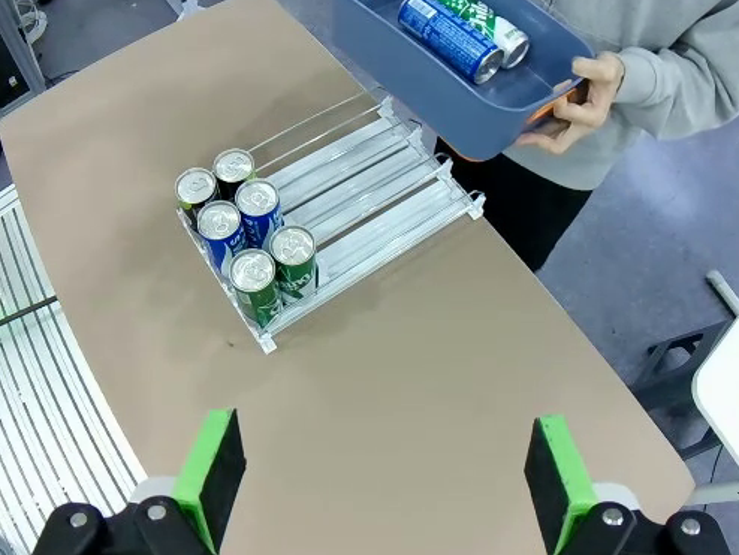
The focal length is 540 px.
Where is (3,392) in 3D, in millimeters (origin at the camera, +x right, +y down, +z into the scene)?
(-624, 196, 754)

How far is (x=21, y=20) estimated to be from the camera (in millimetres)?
1973

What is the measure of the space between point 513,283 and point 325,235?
27.7 centimetres

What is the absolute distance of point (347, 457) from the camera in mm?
643

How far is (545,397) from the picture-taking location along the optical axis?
0.688 meters

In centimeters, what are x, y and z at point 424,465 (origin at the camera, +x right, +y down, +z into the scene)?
(6.8, 23.6, 64.4)

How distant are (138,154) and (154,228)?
5.70 inches

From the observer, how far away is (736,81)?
52.5 centimetres

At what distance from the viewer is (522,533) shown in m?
0.615

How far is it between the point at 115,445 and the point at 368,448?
412 mm

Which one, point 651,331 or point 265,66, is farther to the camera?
point 651,331

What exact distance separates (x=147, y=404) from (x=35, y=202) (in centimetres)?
39.6

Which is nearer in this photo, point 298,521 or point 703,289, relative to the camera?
point 298,521

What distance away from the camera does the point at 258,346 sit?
69.1 cm

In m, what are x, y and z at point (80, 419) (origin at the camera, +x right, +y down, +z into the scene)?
(-0.465, 0.228, 0.758)

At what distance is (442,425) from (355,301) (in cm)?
20.1

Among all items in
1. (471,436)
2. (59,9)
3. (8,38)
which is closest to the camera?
(471,436)

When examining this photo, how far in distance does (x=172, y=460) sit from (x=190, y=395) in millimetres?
88

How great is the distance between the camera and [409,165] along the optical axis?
2.668ft

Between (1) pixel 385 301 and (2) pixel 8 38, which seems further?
(2) pixel 8 38

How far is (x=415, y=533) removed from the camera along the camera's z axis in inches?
24.00

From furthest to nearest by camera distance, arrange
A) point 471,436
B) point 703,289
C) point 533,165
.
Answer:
point 703,289 > point 533,165 > point 471,436

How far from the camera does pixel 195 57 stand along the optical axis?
88.8 cm
